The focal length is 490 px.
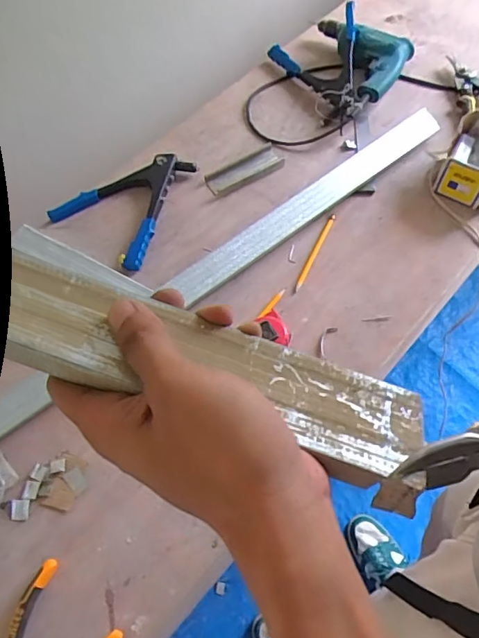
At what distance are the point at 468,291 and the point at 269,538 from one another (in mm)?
1679

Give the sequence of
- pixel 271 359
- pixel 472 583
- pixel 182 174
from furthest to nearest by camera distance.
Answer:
pixel 182 174
pixel 472 583
pixel 271 359

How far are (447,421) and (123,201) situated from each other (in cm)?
106.7

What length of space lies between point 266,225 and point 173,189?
0.673 feet

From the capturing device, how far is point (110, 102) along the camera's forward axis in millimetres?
1535

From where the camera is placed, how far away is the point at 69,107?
1493mm

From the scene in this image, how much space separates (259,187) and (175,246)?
0.655 ft

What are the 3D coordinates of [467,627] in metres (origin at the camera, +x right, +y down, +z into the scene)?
(0.186, 0.252, 0.399)

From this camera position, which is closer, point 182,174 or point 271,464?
point 271,464

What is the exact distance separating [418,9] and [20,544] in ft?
4.366

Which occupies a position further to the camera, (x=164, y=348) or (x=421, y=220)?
(x=421, y=220)

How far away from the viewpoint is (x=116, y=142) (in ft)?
5.414

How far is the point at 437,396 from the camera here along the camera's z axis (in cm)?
143.5

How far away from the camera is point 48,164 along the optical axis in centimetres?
162.7

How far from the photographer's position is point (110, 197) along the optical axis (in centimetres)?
90.8

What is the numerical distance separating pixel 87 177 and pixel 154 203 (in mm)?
935

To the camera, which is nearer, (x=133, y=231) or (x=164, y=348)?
(x=164, y=348)

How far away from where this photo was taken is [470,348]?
5.013 feet

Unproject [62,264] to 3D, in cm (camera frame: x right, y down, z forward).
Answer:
(-30.0, -9.2, 82.7)

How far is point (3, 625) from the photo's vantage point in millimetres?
590

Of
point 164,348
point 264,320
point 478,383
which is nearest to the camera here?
point 164,348

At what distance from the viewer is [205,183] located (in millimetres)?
918

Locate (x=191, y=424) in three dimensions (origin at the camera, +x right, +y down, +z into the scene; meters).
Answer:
(-0.017, 0.038, 0.177)
